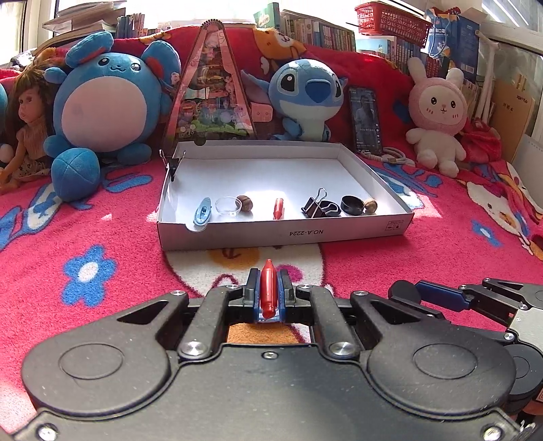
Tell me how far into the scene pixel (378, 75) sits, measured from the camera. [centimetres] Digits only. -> 50.7
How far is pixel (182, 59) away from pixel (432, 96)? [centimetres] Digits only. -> 56.5
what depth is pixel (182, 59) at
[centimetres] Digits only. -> 38.2
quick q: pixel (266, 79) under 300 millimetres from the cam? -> no
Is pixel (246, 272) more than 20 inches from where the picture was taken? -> no
